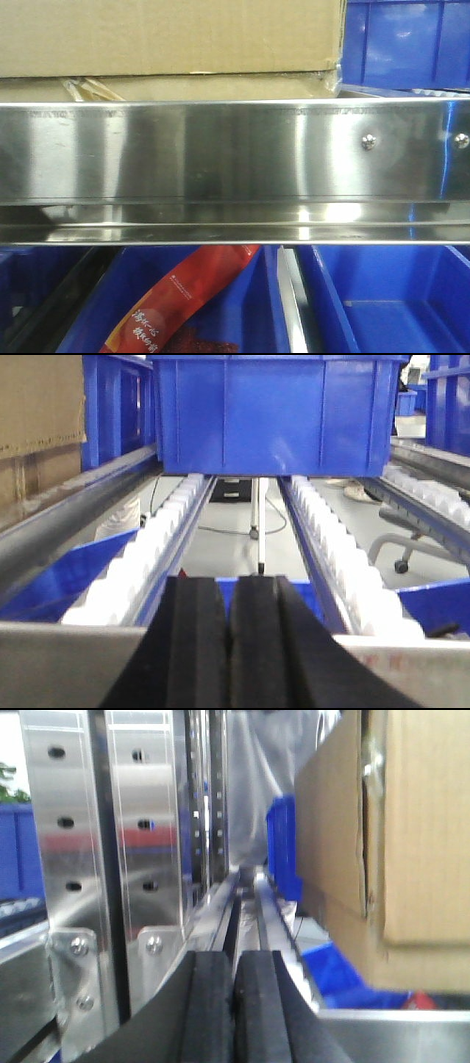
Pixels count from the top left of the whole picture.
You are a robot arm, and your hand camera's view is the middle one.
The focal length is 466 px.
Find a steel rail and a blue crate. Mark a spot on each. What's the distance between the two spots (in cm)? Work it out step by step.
Steel rail: pixel (14, 665), depth ≈ 17.4 cm
Blue crate: pixel (282, 411), depth ≈ 63.6 cm
Gap in the image plane ≈ 22.9 cm
Depth gap = 63.6 - 17.4 = 46.2 cm
Distance = √(gap in the image plane² + depth gap²) = √(22.9² + 46.2²) = 51.6 cm
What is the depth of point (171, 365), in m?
0.65
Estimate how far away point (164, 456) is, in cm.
71.3
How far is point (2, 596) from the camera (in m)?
0.32
